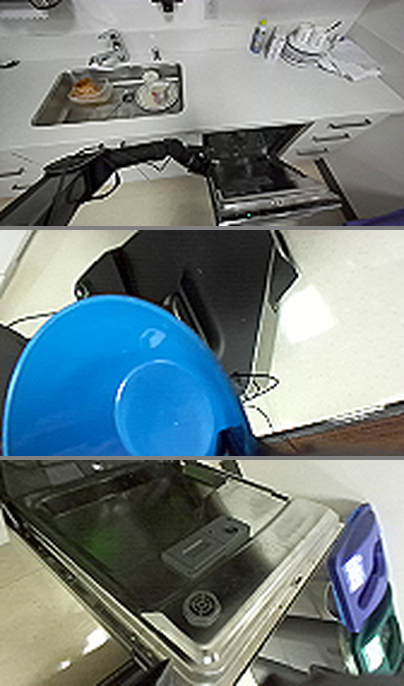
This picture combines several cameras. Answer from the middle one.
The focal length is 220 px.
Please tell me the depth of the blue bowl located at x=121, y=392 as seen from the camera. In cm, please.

About 18.6 cm

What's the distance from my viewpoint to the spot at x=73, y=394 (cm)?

About 17.3 cm

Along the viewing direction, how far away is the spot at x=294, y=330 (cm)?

About 75.1 cm

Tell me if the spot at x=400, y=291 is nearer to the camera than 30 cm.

No

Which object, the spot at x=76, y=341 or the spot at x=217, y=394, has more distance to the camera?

The spot at x=76, y=341

